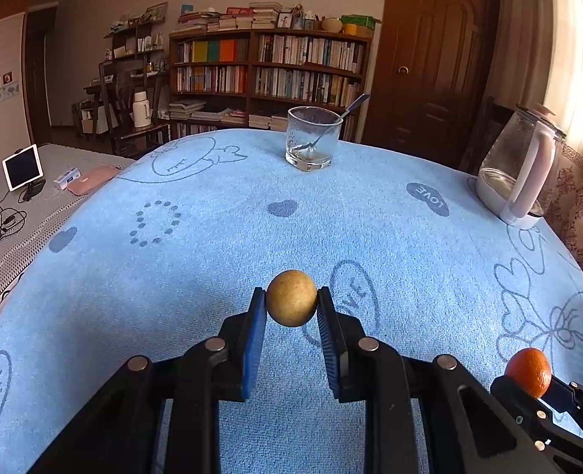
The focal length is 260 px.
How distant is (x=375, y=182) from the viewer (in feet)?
1.121

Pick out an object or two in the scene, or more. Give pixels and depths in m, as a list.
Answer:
- small tan round fruit (291, 303): 0.111 m

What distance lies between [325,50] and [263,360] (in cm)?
182.9

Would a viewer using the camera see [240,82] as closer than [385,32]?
No

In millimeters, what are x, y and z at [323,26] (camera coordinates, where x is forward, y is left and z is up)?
(1274, -209, 1365)

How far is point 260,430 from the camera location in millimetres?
116

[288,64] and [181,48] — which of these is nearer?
[288,64]

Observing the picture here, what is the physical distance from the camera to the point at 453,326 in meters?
0.177

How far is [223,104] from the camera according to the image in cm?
192.3

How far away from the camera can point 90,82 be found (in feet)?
6.611

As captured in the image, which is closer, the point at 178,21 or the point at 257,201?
the point at 257,201

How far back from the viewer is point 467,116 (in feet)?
4.742

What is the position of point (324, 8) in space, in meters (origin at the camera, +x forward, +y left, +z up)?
(1.272, -0.228, 1.575)

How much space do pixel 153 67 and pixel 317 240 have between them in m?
2.767

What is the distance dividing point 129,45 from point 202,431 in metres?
3.183

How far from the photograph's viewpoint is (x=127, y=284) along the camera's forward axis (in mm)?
170

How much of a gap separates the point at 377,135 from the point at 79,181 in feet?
6.350

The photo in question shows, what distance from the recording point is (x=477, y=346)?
0.528 feet
